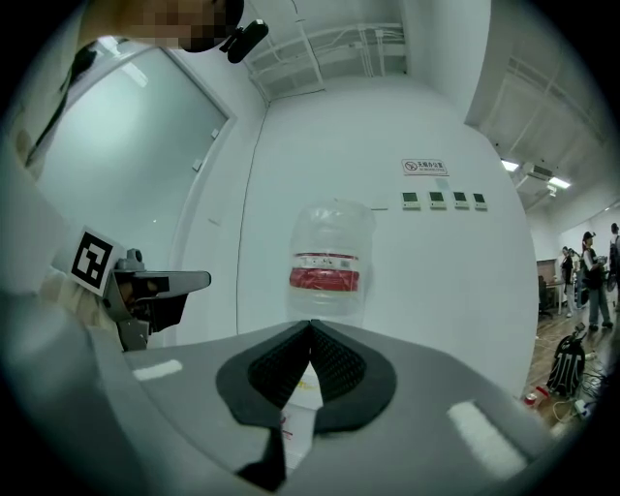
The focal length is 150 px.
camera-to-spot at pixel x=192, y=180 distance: 768 millimetres
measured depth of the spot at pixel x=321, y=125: 932 millimetres
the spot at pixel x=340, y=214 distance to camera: 422 millimetres
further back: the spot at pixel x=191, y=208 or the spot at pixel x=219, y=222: the spot at pixel x=219, y=222
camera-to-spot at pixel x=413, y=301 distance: 506 millimetres
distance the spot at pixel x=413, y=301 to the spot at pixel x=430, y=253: 220 millimetres
